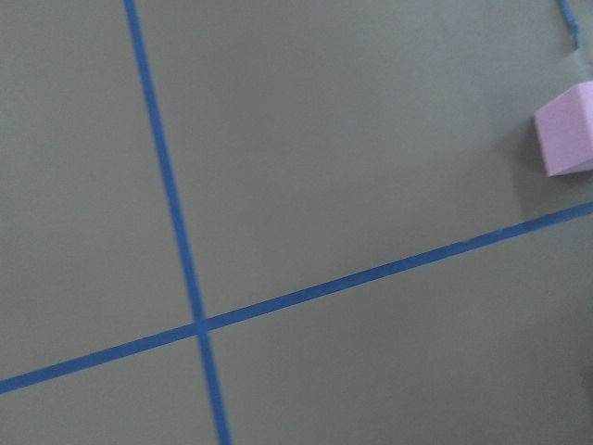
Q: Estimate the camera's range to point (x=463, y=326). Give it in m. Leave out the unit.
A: 0.355
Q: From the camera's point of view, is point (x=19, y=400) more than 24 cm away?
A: yes
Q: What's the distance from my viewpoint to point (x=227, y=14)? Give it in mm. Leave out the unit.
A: 387
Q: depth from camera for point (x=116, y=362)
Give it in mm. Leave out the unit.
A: 347
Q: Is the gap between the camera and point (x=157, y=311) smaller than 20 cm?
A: no
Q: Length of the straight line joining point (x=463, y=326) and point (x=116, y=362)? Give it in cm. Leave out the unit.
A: 28.5
